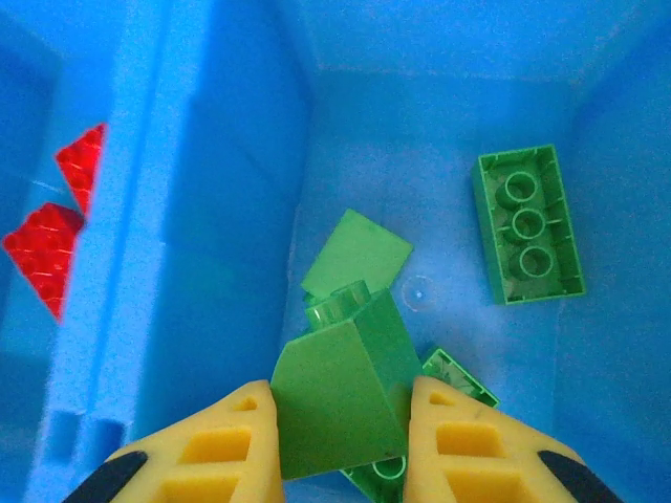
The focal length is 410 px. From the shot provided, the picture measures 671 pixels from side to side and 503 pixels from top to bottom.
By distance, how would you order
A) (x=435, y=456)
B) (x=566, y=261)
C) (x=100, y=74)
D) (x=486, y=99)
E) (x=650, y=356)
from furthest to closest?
(x=100, y=74), (x=486, y=99), (x=566, y=261), (x=650, y=356), (x=435, y=456)

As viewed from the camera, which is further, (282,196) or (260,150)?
(282,196)

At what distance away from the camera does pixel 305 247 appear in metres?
0.20

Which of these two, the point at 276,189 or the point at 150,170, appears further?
the point at 276,189

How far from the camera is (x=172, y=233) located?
0.10 metres

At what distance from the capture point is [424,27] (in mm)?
170

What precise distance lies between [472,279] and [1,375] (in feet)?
0.80

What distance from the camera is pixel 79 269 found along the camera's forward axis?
96mm

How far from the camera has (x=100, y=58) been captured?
228 millimetres

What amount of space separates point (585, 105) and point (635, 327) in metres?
0.10

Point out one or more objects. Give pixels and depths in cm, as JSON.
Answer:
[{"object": "long green brick", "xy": [527, 223], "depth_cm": 17.5}]

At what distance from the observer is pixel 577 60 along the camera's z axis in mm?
174

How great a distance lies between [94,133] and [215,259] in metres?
0.13

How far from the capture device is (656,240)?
12.4 cm

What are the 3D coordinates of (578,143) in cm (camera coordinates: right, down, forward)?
(10.7, -4.8, 18.0)

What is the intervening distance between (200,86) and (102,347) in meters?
0.07

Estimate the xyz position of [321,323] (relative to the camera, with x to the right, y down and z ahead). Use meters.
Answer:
(-0.003, 0.015, 0.089)

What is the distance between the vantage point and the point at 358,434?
0.08 meters
